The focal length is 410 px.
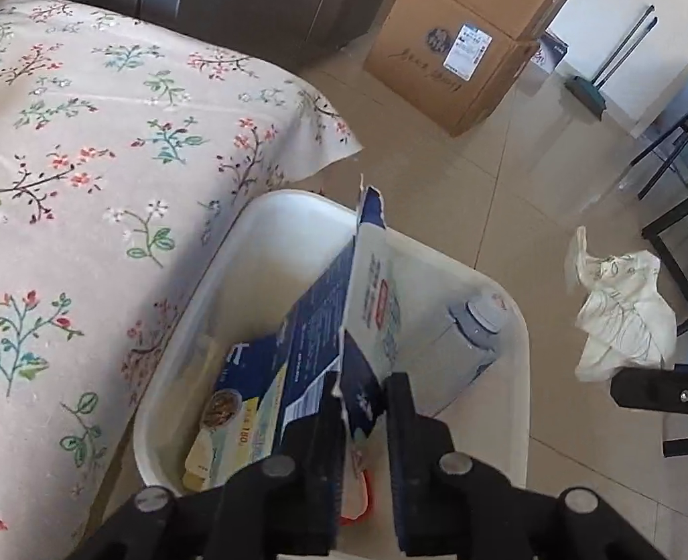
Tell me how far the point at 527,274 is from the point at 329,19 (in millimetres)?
698

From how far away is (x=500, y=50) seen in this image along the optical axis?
2.584 ft

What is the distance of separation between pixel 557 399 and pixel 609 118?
2.23 m

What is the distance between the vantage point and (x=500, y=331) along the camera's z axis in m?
0.29

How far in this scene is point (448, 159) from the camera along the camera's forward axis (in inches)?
35.64

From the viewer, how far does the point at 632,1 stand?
1506 mm

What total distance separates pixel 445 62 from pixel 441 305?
0.80m

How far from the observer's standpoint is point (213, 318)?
0.785ft

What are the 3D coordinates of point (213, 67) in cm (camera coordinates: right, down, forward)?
(-9.5, -15.1, 25.6)

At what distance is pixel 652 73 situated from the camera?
5.645 ft

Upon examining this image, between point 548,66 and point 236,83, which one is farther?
point 548,66

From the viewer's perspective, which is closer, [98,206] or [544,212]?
[98,206]

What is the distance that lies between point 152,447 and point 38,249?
4.04 inches

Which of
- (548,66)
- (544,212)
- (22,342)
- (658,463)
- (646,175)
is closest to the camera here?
(22,342)

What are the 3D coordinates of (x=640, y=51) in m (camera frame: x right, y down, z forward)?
(1.720, -1.362, 1.678)

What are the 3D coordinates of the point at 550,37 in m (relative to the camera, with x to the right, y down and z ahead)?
(1.099, -1.321, 1.748)

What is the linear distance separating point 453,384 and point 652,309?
0.582 feet

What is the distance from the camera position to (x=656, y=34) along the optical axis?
1.54m

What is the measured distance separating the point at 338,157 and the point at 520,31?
727 mm

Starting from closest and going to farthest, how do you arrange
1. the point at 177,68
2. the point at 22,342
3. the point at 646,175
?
the point at 22,342 → the point at 177,68 → the point at 646,175

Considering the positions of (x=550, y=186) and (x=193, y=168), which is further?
(x=550, y=186)

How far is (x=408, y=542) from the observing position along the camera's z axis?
6.5 centimetres

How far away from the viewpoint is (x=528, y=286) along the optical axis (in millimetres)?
760
